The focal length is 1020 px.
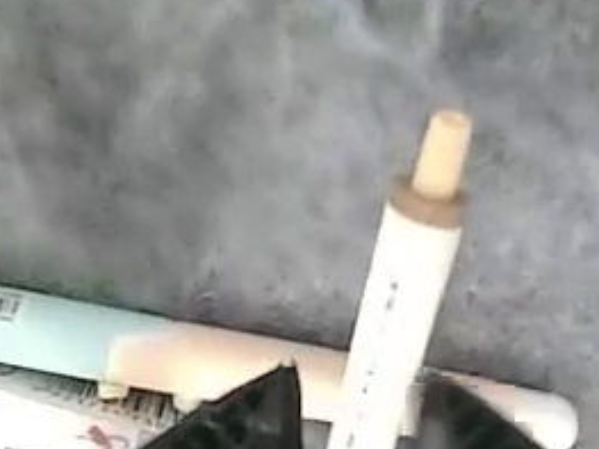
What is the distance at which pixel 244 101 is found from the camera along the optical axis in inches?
6.07

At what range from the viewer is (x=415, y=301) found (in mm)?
140

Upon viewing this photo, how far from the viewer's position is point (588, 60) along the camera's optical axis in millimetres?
147

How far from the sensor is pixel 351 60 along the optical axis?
0.491ft

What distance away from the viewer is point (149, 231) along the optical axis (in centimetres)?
16.7

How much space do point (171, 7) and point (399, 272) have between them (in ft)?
0.163

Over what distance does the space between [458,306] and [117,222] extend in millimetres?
57

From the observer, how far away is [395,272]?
13.8cm

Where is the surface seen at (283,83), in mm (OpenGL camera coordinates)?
(-2, 21, -152)

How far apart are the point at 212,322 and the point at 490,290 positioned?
0.047 m

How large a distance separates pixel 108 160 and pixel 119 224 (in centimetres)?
1.1

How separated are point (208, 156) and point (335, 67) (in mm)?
25

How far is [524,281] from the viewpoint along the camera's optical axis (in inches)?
6.58

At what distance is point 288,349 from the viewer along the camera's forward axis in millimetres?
174

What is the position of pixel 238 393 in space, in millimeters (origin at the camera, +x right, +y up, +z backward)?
(-7, -21, -126)

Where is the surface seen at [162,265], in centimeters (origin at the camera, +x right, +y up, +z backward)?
(-2.2, -0.7, -17.0)

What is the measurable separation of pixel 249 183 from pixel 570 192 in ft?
0.165

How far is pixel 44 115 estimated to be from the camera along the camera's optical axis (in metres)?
0.158
